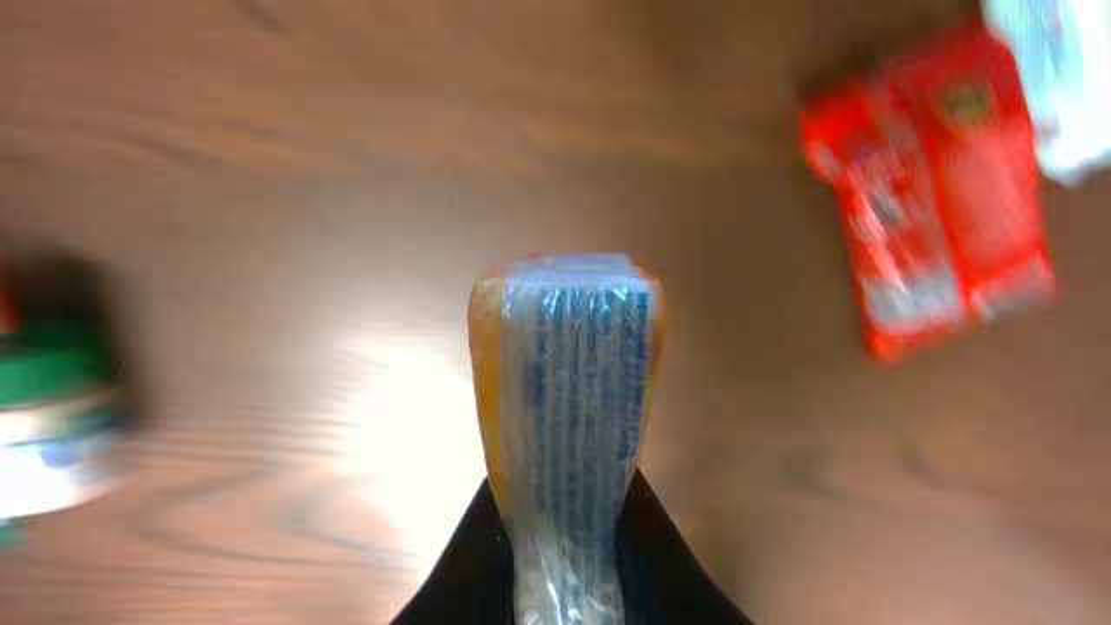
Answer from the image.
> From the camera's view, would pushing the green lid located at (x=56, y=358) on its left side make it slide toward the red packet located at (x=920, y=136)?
Yes.
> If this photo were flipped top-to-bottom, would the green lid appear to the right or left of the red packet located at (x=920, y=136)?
Left.
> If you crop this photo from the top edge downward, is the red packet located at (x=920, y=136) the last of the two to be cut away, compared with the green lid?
No.
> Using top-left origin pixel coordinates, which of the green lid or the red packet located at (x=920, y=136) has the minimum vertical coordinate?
The red packet.
